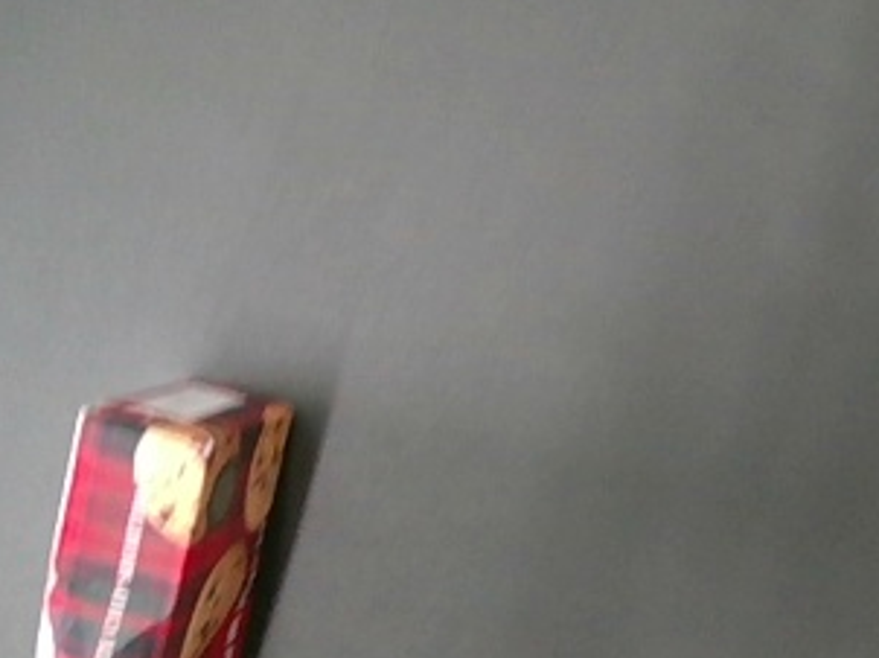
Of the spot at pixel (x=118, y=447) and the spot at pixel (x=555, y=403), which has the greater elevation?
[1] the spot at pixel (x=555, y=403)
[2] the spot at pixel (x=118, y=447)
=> [2] the spot at pixel (x=118, y=447)
